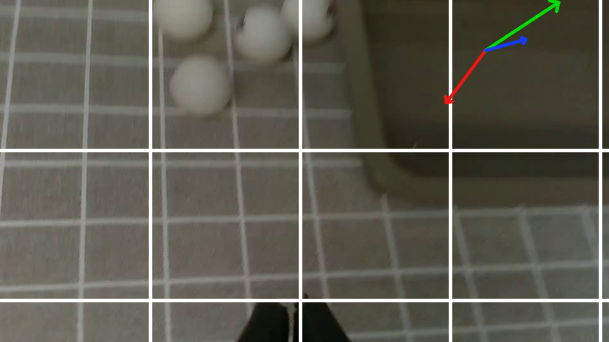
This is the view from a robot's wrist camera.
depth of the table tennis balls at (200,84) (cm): 38.9
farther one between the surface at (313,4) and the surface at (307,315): surface at (313,4)
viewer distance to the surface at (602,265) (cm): 41.4
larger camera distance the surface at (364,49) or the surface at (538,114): surface at (538,114)
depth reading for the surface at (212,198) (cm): 37.6
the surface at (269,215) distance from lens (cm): 38.0
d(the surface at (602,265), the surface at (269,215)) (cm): 23.7
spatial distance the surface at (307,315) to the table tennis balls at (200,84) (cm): 30.4
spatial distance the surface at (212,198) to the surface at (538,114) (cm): 26.3
